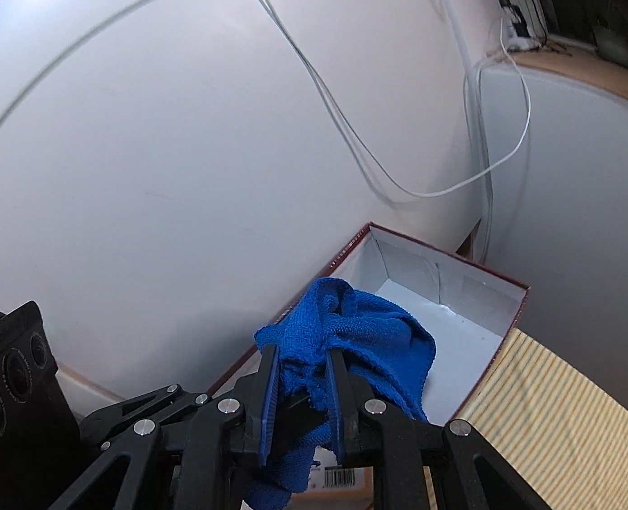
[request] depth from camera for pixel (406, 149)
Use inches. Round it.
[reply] About 12 in.
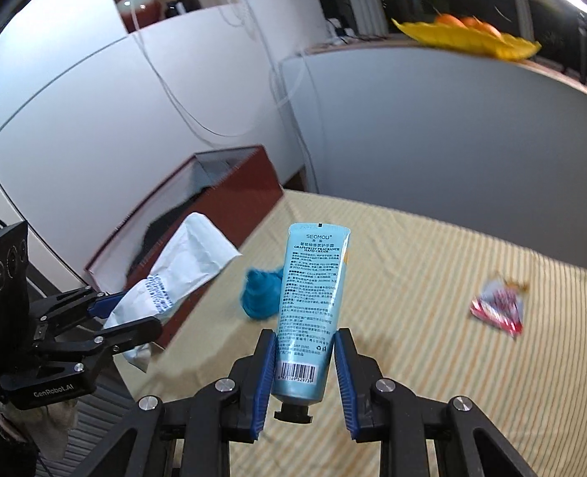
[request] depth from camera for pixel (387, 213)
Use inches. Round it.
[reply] About 13 in.
